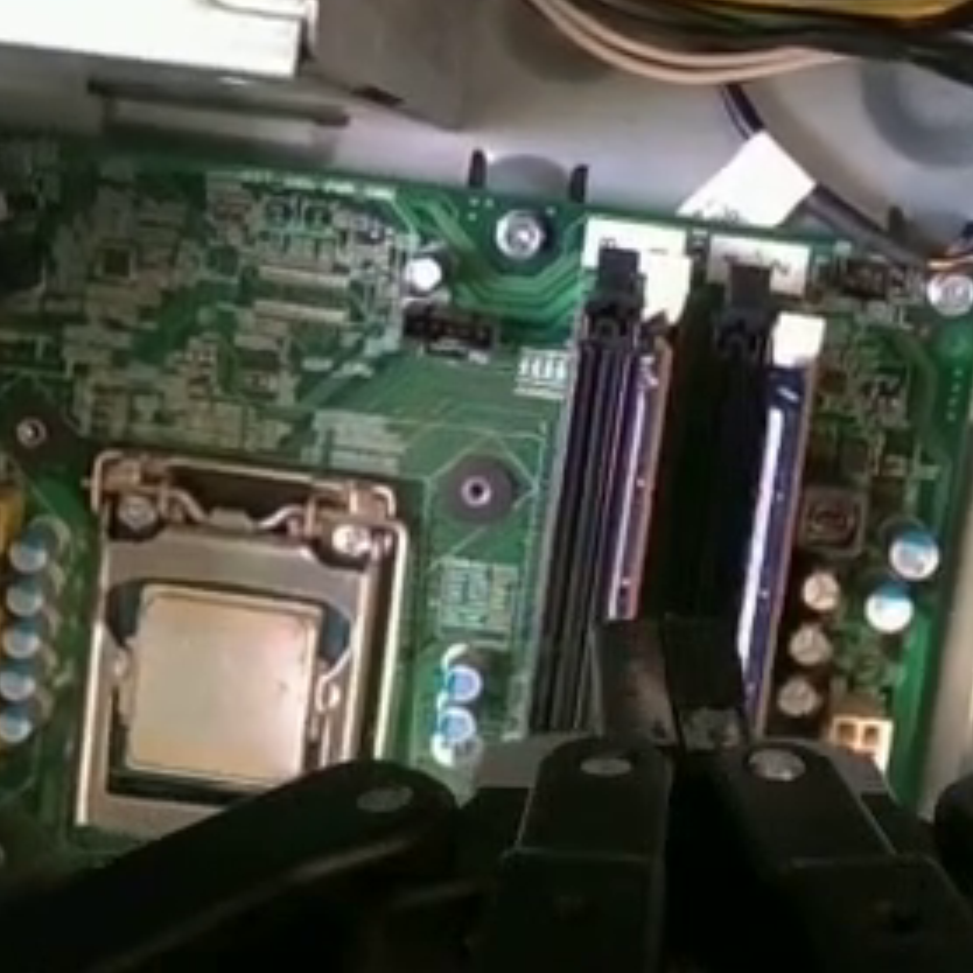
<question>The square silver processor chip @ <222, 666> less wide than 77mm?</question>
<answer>yep</answer>
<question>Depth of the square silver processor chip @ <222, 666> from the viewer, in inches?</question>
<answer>approximately 9.1in</answer>
